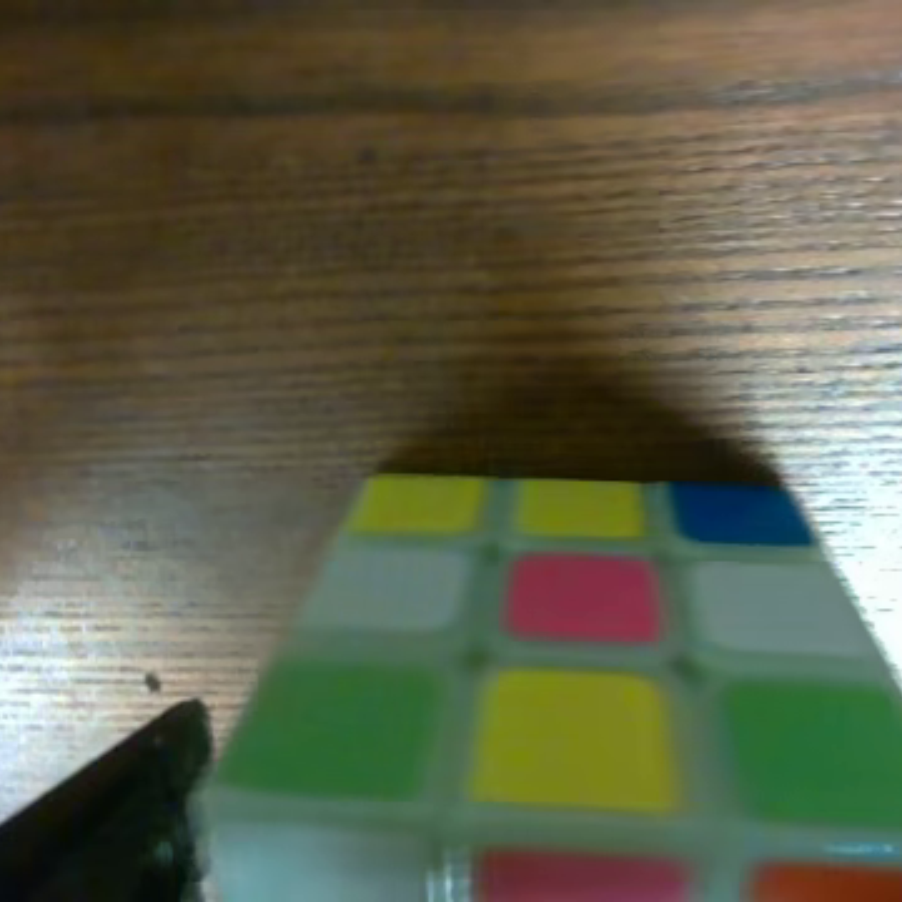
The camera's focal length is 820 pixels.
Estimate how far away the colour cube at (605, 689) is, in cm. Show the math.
True span ≈ 5.8 cm
Endpoints: (259, 689), (898, 689)
Span in pixels = 898 − 259 = 639 px
Depth = focal length × true span ÷ span in pixels = 820 × 5.8 ÷ 639 = 7.4 cm
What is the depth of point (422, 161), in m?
0.094
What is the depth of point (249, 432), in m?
0.109
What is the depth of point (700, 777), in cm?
6.5
